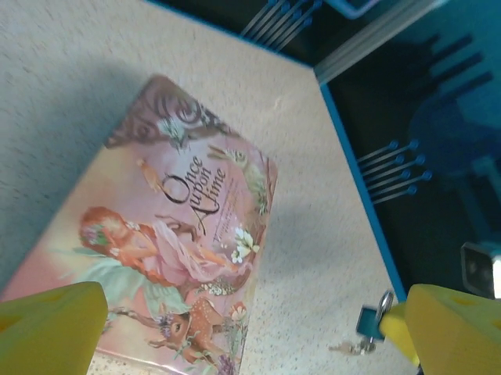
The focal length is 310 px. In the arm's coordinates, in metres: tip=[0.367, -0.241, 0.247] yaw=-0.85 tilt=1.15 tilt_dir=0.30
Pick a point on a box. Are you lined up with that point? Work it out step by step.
Box: at (162, 222)
Spot straight below the gripper: (62, 333)
Error right in the image: about 0.033 m
Error up in the image: about 0.081 m
Image right, in the arm's axes = (cos(yaw), sin(yaw)) = (cos(-0.85), sin(-0.85)) = (0.660, -0.751)
Image up, in the arm's axes = (-sin(yaw), cos(yaw)) = (0.751, 0.660)
Move = error right * image right + error up * image up = 0.033 * (0.660, -0.751) + 0.081 * (0.751, 0.660) = (0.083, 0.029) m
New position = tip + move = (0.367, -0.241) + (0.083, 0.029) = (0.450, -0.212) m
Length of the move = sqrt(0.083^2 + 0.029^2) = 0.088 m
Lined up (within 0.02 m)? 0.088 >= 0.02, so no
